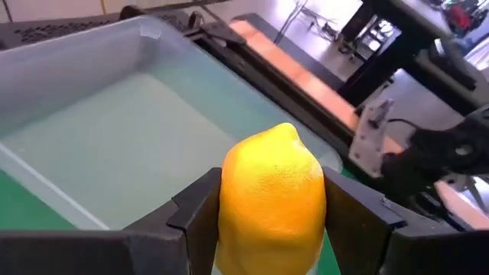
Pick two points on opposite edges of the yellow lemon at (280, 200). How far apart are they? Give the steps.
Actual size ≈ 3.8 cm
Edges: (220, 196), (325, 203)
Size in the image = √((325 − 220)² + (203 − 196)²) = 105 px
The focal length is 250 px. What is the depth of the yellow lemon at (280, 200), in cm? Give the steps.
Distance = focal length × actual size ÷ size in the image = 250 × 3.8 ÷ 105 = 9.0 cm
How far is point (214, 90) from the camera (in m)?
0.290
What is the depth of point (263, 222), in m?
0.081
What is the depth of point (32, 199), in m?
0.179
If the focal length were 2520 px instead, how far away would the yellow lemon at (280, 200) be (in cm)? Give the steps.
Distance = focal length × actual size ÷ size in the image = 2520 × 3.8 ÷ 105 = 91.2 cm
